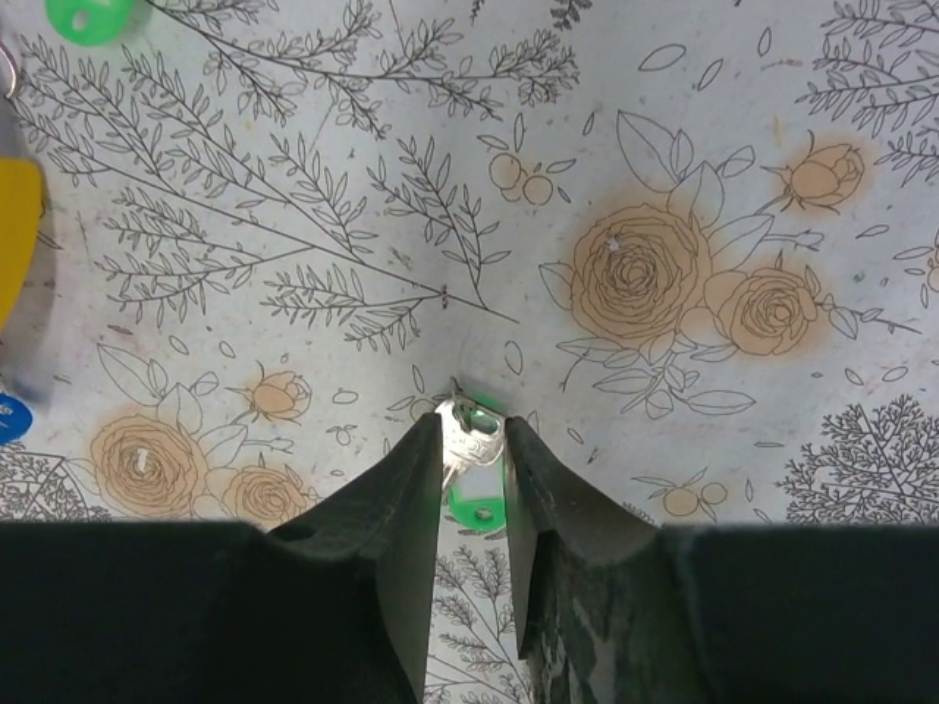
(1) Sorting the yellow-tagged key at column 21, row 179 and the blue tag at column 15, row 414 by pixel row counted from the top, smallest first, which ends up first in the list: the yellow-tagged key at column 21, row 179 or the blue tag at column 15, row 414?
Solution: the yellow-tagged key
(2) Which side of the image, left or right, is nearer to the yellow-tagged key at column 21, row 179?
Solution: left
